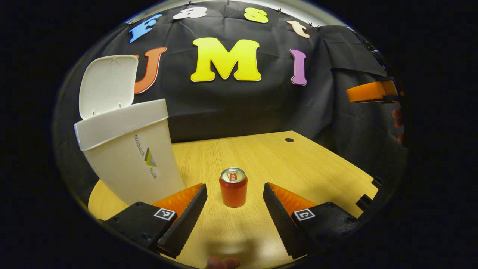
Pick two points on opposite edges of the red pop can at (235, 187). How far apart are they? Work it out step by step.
Physical span ≈ 5.4 cm
Edge pixels: (220, 187), (247, 187)
Apparent span = 247 - 220 = 27 px
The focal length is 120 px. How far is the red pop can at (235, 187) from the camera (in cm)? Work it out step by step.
Distance = focal length * physical span / apparent span = 120 * 5.4 / 27 = 24.0 cm
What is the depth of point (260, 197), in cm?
28.9
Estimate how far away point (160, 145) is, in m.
0.193
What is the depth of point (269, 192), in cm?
12.0
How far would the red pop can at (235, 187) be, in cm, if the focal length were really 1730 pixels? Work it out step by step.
Distance = focal length * physical span / apparent span = 1730 * 5.4 / 27 = 346.0 cm
